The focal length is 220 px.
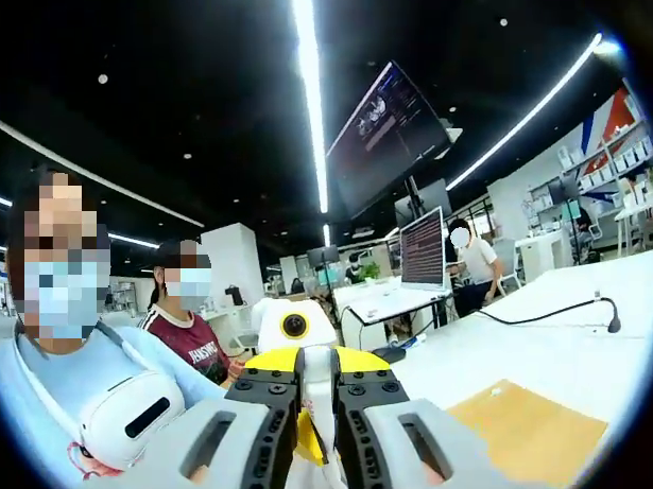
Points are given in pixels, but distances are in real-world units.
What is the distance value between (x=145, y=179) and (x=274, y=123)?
1.975m

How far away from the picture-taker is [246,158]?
277.7 centimetres

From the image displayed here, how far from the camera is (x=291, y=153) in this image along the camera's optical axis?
2944 millimetres

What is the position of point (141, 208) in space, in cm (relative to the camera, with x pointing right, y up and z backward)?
(-314.6, 63.3, -283.5)

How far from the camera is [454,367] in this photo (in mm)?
335

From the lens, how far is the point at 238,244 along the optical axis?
4.352 m

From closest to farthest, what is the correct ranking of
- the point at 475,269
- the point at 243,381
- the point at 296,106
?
the point at 243,381 → the point at 475,269 → the point at 296,106

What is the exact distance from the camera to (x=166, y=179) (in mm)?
2492

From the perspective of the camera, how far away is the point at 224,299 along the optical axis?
3836 mm

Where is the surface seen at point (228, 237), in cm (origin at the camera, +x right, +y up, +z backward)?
(-204.1, 16.0, -438.4)

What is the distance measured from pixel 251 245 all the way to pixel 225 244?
610 mm

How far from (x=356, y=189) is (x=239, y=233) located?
4.010m

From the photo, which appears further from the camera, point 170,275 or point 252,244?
point 252,244

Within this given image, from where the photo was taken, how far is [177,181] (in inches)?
104.52

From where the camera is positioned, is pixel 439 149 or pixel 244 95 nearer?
pixel 439 149

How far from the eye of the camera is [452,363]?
1.168 feet

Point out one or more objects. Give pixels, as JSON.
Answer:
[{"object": "black cable", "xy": [546, 315]}]

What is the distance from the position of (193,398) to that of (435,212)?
73.3 centimetres
